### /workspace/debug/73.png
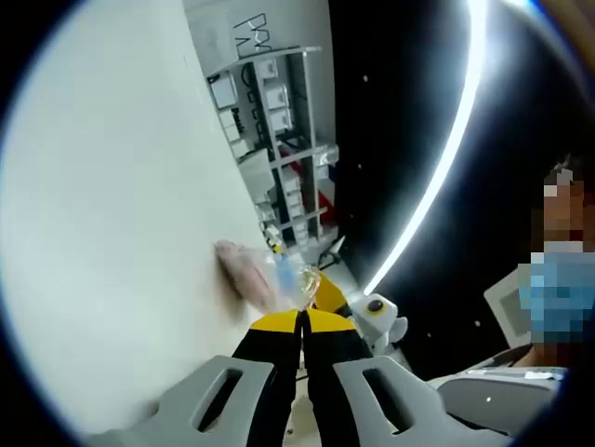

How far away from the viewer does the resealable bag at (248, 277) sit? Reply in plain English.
0.16 m.
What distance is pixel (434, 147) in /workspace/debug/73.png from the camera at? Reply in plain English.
I'd estimate 1.96 m.
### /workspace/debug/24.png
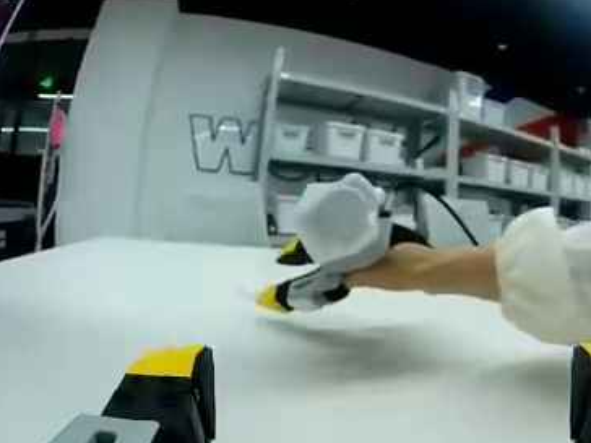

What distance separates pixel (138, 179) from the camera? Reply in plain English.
It's roughly 2.66 m from the lens.
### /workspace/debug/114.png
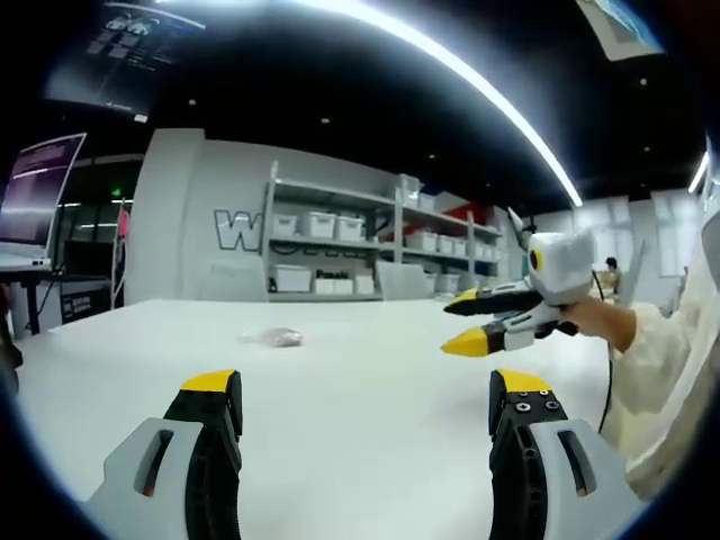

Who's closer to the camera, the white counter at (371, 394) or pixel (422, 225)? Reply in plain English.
That would be the white counter at (371, 394).
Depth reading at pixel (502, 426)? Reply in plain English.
0.07 m from the camera.
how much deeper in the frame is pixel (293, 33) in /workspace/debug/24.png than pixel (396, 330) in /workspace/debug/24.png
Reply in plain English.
It's 2.80 m farther away.
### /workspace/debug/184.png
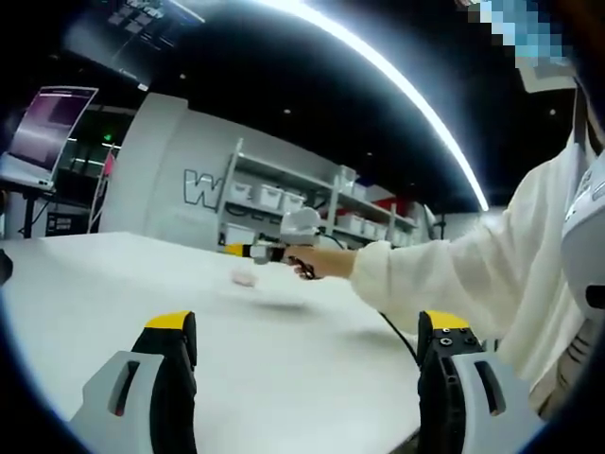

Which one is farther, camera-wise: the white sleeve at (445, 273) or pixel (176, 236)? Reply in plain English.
Pixel (176, 236) is further.
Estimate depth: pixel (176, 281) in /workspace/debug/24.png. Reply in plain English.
Maybe 0.56 m.
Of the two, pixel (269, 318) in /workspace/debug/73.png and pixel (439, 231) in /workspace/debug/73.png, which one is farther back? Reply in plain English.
Pixel (439, 231) in /workspace/debug/73.png lies farther out.
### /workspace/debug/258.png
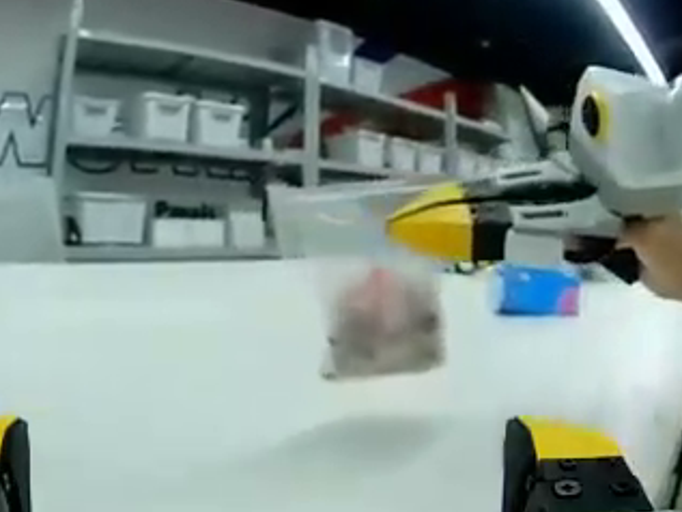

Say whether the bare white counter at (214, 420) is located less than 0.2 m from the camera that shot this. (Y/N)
N
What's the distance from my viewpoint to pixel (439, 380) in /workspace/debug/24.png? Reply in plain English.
Around 0.23 m.
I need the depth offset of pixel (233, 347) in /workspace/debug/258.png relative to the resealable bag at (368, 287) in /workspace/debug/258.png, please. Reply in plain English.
The gap is 0.17 m.
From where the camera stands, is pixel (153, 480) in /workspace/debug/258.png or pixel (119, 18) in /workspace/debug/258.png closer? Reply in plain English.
Pixel (153, 480) in /workspace/debug/258.png, it seems.
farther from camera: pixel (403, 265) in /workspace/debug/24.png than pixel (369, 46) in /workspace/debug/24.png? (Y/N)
N
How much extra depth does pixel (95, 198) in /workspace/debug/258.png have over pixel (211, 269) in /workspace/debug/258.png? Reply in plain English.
I'd say 1.26 m.
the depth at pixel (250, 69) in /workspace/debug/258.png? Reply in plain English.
Roughly 2.79 m.
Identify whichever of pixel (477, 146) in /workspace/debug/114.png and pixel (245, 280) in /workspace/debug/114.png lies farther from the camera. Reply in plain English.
Pixel (477, 146) in /workspace/debug/114.png is the farther one.
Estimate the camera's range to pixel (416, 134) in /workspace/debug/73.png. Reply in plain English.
2.12 m, roughly.
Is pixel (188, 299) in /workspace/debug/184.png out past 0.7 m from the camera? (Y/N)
N
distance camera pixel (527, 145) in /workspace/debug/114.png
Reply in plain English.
About 2.71 m from the camera.
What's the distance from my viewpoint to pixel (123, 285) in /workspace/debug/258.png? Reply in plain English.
Pixel (123, 285) in /workspace/debug/258.png sits about 0.79 m away.
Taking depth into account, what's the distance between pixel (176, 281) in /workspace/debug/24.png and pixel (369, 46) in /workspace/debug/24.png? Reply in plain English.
My estimate is 3.57 m.
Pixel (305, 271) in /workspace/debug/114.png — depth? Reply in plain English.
About 2.74 m from the camera.
